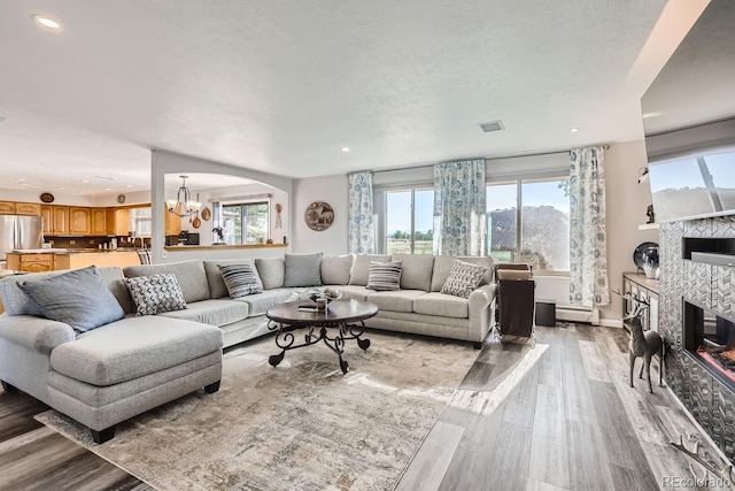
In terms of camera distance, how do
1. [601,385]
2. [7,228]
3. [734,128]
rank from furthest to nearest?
[7,228]
[601,385]
[734,128]

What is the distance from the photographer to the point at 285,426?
216cm

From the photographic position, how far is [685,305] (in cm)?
239

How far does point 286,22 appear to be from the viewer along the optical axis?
2.05 metres

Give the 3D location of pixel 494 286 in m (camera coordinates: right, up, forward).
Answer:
(1.58, -0.51, 4.21)

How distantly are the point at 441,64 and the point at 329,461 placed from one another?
8.96ft

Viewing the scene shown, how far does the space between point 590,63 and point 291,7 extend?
2191 mm

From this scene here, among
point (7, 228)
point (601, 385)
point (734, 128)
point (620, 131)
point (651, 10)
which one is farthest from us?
point (7, 228)

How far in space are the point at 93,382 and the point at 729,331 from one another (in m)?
3.79

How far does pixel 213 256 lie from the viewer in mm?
5566

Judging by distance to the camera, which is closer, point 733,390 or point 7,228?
point 733,390

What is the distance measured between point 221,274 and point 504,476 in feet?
11.7

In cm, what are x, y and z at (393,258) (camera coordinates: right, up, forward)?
(39, -19, 507)

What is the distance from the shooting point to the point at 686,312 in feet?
7.80

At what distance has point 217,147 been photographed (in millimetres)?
4812

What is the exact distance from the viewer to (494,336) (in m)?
4.20

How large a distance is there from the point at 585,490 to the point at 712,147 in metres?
1.85

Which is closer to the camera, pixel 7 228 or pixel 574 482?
pixel 574 482

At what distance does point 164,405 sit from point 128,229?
29.3 ft

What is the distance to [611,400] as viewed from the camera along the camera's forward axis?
8.14ft

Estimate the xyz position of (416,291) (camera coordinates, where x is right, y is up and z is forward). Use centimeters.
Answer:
(66, -62, 458)

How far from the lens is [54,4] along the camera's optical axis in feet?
6.09

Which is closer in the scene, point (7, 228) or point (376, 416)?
point (376, 416)
